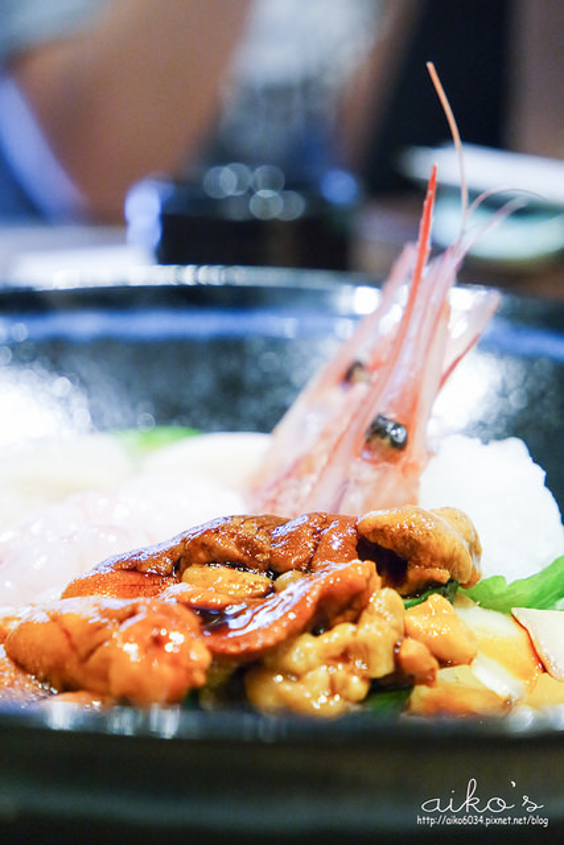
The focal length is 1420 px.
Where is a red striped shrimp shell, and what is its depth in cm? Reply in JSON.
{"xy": [379, 386], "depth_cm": 28.6}
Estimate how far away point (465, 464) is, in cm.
28.8
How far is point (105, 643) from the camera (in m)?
0.212
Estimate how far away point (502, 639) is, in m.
0.248
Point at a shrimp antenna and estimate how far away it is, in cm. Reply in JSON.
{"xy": [453, 136], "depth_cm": 27.3}
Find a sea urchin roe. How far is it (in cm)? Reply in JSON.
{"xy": [330, 663], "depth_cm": 21.7}
